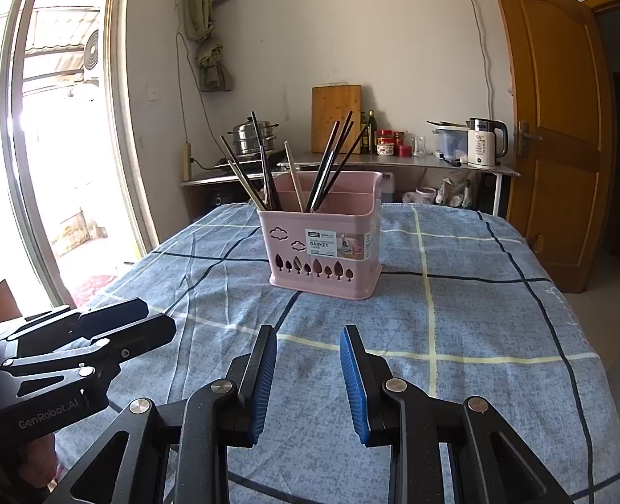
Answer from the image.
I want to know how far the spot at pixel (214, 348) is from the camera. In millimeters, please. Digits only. 272
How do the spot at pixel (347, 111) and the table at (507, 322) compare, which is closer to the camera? table at (507, 322)
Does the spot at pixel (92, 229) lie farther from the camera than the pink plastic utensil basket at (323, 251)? yes
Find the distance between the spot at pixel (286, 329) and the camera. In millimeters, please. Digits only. 292
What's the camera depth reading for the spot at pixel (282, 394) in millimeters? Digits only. 216
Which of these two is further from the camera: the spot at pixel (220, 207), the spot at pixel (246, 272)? spot at pixel (220, 207)
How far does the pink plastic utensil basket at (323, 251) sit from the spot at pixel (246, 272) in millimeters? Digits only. 144
